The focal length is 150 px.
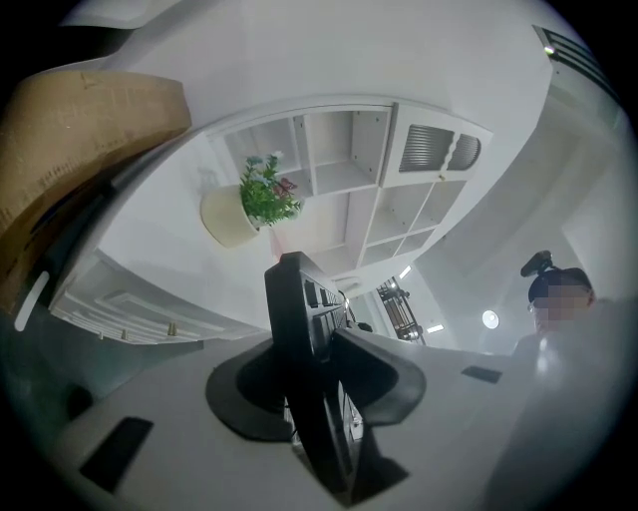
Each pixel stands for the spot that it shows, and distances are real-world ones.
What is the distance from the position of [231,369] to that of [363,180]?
56.9 centimetres

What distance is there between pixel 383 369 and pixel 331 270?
2.466 feet

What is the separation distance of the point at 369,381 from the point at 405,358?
23mm

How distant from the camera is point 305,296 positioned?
0.260 feet

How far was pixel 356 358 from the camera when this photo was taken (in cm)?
7.2

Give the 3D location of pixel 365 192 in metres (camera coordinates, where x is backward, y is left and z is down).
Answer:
(-0.537, -0.183, -0.241)

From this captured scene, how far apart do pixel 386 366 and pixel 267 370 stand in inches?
2.33

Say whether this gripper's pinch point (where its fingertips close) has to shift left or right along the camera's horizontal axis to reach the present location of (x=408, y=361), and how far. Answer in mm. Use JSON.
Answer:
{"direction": "right", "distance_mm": 32}

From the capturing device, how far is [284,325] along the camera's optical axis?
0.076 m

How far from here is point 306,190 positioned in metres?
0.469

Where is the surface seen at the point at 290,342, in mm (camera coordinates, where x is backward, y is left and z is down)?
(-74, 14, 47)

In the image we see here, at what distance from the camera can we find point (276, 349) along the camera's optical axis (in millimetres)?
75

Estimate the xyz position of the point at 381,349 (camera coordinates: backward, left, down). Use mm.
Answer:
(-65, -32, 47)

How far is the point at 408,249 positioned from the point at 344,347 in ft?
3.083

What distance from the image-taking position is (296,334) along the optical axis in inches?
2.91

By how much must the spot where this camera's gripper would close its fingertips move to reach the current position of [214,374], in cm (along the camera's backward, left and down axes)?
(6.4, 5.1, -0.3)

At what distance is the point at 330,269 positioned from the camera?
806 mm

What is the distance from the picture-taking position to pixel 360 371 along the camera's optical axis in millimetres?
68

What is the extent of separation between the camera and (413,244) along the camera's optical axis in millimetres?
852
